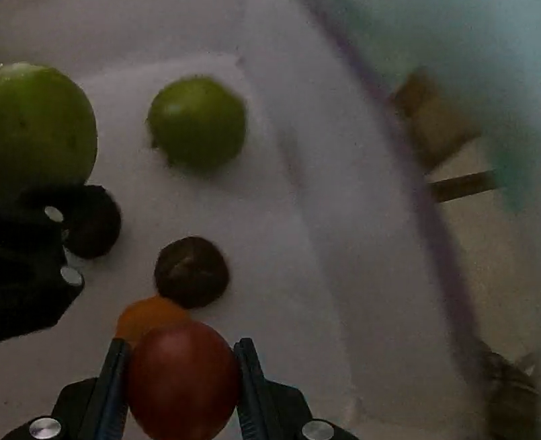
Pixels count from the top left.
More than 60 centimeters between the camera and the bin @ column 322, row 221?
no
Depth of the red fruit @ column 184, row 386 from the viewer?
9.7 centimeters
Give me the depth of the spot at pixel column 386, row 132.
20.1 centimeters
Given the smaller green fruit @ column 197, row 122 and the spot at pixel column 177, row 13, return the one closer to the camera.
the smaller green fruit @ column 197, row 122
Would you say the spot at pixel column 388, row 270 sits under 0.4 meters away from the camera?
yes
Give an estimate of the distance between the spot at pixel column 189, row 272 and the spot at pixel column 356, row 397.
13.0 centimeters
